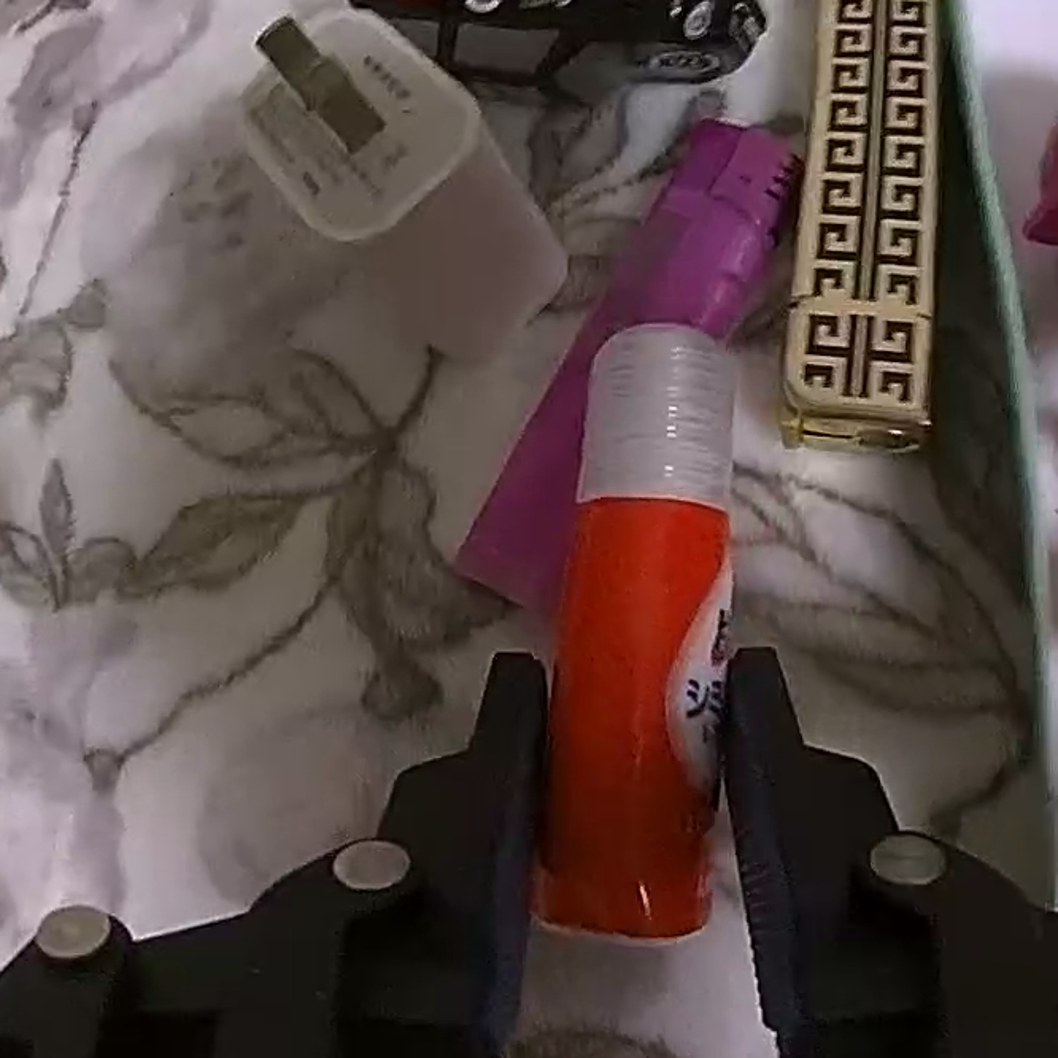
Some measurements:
> If a tool must reach the gold patterned bar @ (860,331) from the side facing the orange glue bottle @ (647,574), is that left or right, from the camera's view?
Left
> Suppose each object is pasted where the other one was. Is the gold patterned bar @ (860,331) now to the left or right of the black toy car @ (507,8)?
Left
> Suppose the image is a map with north at the bottom. Is the gold patterned bar @ (860,331) north of the black toy car @ (507,8)?
Yes
> With pixel rows counted downward from the top edge, which has the smaller row number, the black toy car @ (507,8) or the orange glue bottle @ (647,574)?
The black toy car
